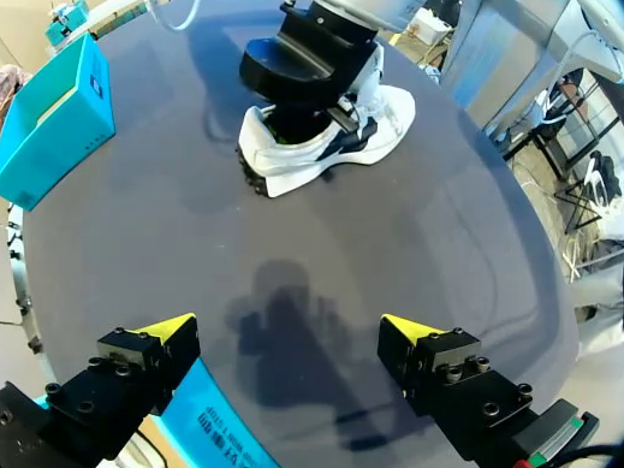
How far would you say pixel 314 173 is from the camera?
13.39 inches

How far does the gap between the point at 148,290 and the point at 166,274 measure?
38 mm

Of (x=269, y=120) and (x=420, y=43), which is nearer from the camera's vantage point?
(x=269, y=120)

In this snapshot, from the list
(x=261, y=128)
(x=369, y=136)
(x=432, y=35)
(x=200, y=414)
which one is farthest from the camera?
(x=432, y=35)

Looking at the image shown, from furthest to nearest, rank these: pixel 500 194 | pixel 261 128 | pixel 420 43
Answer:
pixel 420 43 → pixel 500 194 → pixel 261 128

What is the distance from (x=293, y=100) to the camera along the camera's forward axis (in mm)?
177

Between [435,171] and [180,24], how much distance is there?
761 millimetres

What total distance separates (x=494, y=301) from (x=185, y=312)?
463 mm

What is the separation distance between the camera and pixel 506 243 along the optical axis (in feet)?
1.161

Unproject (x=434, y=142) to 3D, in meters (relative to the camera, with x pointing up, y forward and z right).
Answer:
(0.157, 0.392, 0.220)

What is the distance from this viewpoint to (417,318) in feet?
1.026

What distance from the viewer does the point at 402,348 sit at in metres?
0.087

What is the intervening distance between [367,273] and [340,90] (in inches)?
8.72

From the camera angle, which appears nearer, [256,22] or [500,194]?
[500,194]

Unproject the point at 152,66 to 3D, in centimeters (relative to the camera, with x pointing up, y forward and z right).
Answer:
(39.1, 41.0, -36.7)

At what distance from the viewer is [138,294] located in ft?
0.953

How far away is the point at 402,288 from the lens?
322mm

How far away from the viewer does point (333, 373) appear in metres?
0.287

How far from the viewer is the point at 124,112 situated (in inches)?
14.60

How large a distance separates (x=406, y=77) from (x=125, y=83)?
63.8 centimetres

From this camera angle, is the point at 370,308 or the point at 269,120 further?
the point at 370,308

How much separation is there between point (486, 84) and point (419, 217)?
588 millimetres

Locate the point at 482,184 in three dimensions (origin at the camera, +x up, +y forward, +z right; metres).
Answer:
(0.084, 0.379, 0.311)
